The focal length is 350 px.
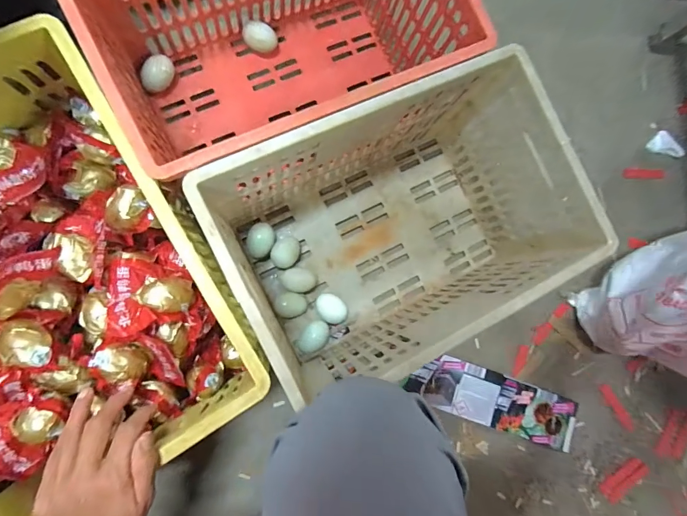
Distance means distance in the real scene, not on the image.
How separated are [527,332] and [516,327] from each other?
1.21 inches

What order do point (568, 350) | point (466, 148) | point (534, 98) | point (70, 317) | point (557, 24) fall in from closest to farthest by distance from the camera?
point (70, 317), point (534, 98), point (466, 148), point (568, 350), point (557, 24)

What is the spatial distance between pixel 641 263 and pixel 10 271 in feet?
2.942

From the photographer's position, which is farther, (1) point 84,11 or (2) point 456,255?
(2) point 456,255

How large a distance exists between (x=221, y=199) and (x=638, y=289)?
687 millimetres

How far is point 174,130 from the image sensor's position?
60.2cm

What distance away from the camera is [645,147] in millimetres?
739

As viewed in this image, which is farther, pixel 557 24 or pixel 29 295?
pixel 557 24

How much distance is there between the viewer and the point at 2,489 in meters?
0.358

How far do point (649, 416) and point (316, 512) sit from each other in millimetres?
772

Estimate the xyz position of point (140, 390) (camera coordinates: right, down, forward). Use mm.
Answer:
(-241, 158, 416)

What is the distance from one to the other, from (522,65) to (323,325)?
18.46 inches

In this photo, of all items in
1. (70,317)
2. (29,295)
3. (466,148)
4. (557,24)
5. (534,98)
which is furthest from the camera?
(557,24)

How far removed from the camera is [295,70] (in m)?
0.640

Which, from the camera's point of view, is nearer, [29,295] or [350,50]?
[29,295]

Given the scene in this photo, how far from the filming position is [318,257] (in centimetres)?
63.0

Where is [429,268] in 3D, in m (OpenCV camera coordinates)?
(0.162, 0.021, 0.658)

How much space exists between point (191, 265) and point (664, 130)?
974mm

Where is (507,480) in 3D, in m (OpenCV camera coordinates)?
(0.306, 0.415, 0.652)

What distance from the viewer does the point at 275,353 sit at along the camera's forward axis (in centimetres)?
37.5

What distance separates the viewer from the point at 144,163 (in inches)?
14.36

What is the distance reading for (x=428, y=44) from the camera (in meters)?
0.561

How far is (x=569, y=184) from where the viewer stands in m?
0.470
